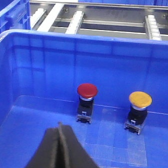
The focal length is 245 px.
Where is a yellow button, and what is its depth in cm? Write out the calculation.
Location: (140, 99)
Edge pixels: (129, 99), (152, 99)
Size in the image = 152 - 129 = 23 px
Physical size ≈ 3.8 cm
Depth = focal length × physical size / size in the image = 245 × 3.8 / 23 = 40.5 cm
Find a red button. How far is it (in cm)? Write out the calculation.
Location: (87, 91)
Edge pixels: (77, 90), (98, 90)
Size in the image = 98 - 77 = 21 px
Physical size ≈ 3.7 cm
Depth = focal length × physical size / size in the image = 245 × 3.7 / 21 = 43.2 cm
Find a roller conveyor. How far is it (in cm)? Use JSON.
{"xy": [115, 18], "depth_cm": 114.0}
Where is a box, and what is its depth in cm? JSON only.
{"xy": [45, 64], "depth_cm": 49.3}
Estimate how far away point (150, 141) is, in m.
0.440
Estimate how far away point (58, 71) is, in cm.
49.6
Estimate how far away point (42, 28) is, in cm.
95.4
